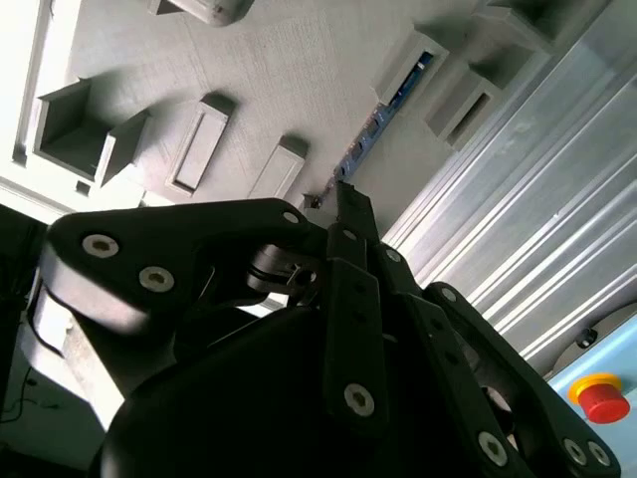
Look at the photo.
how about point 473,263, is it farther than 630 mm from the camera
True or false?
False.
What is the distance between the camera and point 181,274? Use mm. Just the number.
80
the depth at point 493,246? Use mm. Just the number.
271
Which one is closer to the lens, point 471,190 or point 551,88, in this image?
point 551,88
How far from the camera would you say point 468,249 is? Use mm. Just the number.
272
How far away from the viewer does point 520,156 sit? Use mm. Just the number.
236
